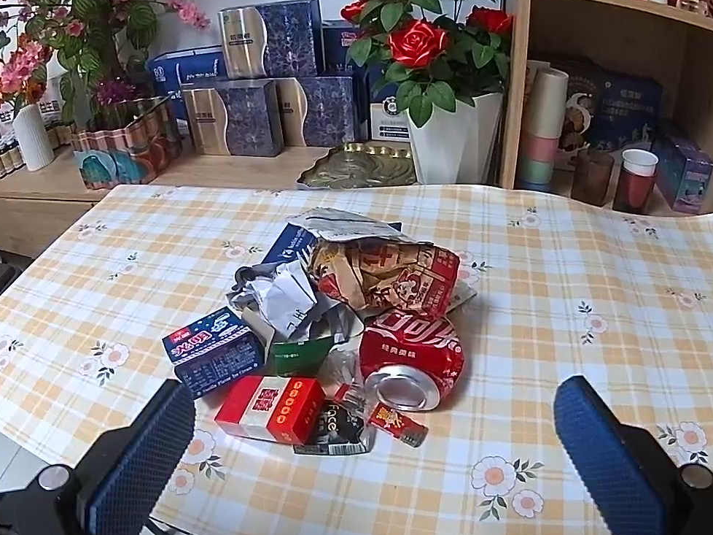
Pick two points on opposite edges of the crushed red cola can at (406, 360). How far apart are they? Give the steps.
Physical size ≈ 9.8 cm
Endpoints: (359, 353), (461, 370)
Size in pixels = √((461 - 359)² + (370 - 353)²) = 103 px
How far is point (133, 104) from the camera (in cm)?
95.6
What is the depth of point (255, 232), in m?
0.651
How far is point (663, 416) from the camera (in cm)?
36.7
